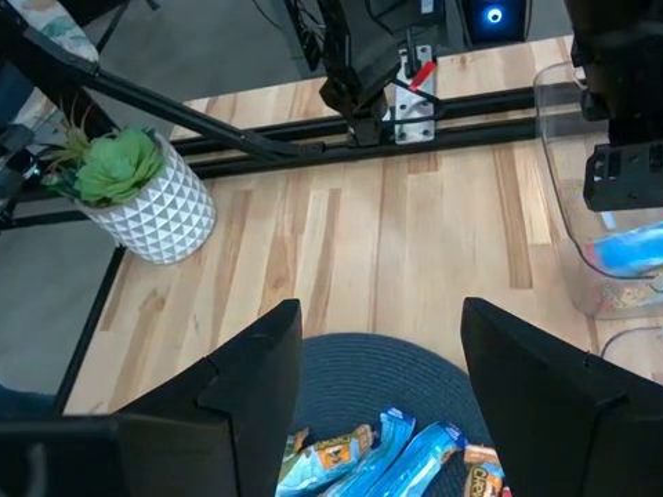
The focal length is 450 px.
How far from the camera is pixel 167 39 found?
2.722m

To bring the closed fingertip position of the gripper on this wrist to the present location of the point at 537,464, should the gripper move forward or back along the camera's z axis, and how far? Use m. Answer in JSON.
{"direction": "back", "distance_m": 0.036}

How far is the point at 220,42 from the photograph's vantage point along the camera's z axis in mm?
2526

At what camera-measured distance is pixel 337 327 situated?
0.494 metres

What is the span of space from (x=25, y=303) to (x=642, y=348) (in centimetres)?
215.9

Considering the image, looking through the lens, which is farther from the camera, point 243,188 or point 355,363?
point 243,188

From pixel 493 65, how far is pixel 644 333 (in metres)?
0.412

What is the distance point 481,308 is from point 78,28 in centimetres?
345.5

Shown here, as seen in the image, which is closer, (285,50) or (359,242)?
(359,242)

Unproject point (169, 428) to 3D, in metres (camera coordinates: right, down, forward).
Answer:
(-0.015, 0.016, 0.041)

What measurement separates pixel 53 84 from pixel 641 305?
67.9 centimetres

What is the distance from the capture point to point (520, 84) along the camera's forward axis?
0.591 m

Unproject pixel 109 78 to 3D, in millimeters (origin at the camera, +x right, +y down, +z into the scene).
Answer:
(-266, -206, 546)

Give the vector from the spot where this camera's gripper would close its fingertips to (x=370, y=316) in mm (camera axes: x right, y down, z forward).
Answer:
(29, 57, 380)

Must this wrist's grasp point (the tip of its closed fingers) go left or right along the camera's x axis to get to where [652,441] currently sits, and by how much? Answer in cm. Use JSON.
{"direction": "right", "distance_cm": 2.2}

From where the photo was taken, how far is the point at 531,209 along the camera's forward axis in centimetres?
49.7

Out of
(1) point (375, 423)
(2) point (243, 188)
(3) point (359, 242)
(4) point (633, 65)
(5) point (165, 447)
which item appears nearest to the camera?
(5) point (165, 447)

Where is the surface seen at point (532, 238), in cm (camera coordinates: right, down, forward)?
(21.9, -1.1, 48.0)

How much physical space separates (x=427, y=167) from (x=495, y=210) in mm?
108

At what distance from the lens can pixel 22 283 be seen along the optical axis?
6.432 feet

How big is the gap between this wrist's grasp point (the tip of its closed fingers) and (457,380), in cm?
34.8

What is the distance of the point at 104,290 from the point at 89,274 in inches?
55.95

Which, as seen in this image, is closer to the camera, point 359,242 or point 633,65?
point 633,65

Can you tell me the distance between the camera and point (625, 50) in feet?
0.806

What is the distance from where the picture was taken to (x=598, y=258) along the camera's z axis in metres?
0.424

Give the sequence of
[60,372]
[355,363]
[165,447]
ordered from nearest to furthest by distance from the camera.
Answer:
[165,447] < [355,363] < [60,372]

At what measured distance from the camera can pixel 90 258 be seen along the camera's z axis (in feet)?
6.292
